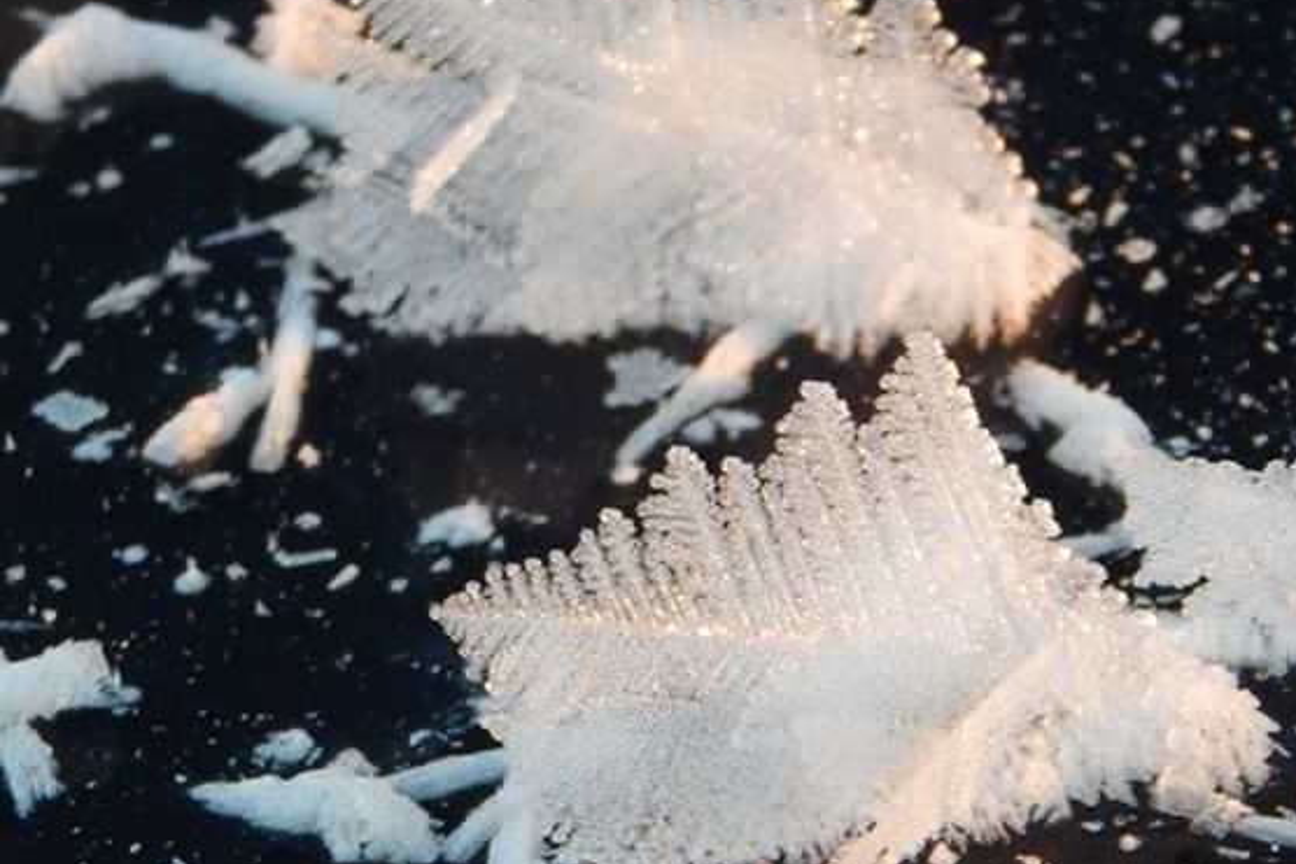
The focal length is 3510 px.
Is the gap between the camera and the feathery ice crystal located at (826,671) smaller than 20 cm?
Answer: Yes.
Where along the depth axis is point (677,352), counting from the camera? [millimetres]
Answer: It's roughly 165 mm from the lens.
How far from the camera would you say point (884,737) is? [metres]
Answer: 0.151 m from the camera.
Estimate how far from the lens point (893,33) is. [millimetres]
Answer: It's roughly 166 mm from the lens.
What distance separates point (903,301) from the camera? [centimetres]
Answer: Depth: 16.4 cm.
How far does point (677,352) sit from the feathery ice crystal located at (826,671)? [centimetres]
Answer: Straight line: 2.1 cm.
